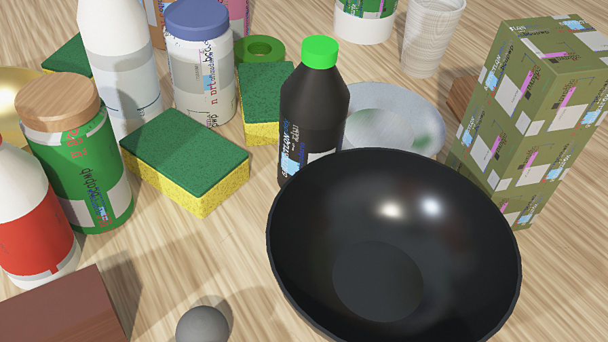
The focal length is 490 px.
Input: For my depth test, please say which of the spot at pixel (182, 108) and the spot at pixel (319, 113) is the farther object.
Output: the spot at pixel (182, 108)
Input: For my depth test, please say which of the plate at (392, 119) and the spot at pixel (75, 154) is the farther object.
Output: the plate at (392, 119)
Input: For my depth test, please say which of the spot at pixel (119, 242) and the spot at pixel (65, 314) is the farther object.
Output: the spot at pixel (119, 242)
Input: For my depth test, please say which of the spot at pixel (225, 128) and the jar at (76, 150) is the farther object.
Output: the spot at pixel (225, 128)
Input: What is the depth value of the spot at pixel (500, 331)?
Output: roughly 40.5 cm
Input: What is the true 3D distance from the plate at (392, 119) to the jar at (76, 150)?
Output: roughly 35.0 cm
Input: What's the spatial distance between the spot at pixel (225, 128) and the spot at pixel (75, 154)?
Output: roughly 20.6 cm
